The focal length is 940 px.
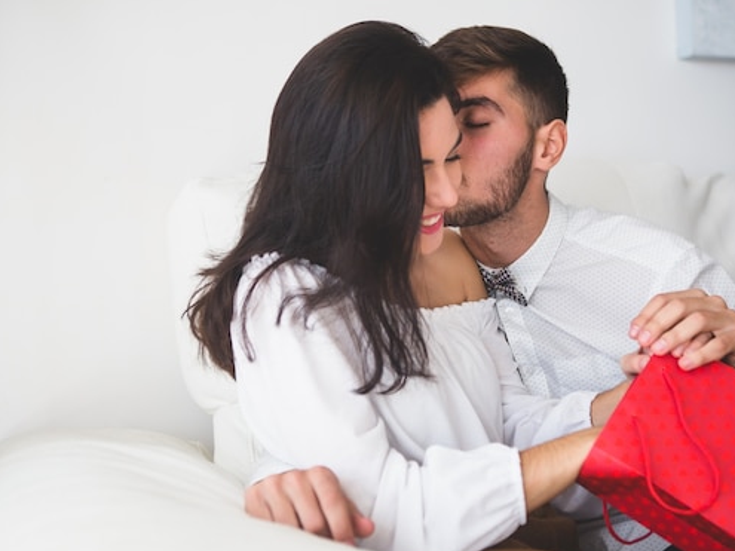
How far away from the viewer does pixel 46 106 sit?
1489 mm

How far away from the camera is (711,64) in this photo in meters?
2.16

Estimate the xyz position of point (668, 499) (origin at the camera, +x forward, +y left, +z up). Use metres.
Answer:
(0.92, -0.30, -0.22)

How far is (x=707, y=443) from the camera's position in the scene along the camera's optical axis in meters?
0.95

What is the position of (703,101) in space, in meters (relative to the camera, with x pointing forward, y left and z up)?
(2.16, -0.78, 0.40)

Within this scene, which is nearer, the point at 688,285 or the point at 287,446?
the point at 287,446

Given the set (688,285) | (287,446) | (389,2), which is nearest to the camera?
(287,446)

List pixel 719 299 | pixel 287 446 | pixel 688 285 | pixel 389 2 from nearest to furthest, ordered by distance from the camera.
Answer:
pixel 287 446 → pixel 719 299 → pixel 688 285 → pixel 389 2

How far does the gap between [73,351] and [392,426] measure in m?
0.70

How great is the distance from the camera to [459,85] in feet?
4.75

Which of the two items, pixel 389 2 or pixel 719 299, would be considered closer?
pixel 719 299

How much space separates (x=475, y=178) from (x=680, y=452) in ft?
2.00

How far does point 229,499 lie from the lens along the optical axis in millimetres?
1017

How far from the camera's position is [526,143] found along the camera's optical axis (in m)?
1.46

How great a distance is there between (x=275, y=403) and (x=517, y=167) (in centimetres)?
65

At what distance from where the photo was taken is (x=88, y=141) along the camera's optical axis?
1522mm

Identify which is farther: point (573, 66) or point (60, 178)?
point (573, 66)

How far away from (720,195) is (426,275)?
80cm

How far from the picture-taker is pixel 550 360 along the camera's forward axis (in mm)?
1383

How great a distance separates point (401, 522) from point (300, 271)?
0.96ft

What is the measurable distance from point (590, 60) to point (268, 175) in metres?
1.16

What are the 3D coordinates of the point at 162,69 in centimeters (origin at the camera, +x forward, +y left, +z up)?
(157, 34, 34)

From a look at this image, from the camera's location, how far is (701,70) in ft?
7.05
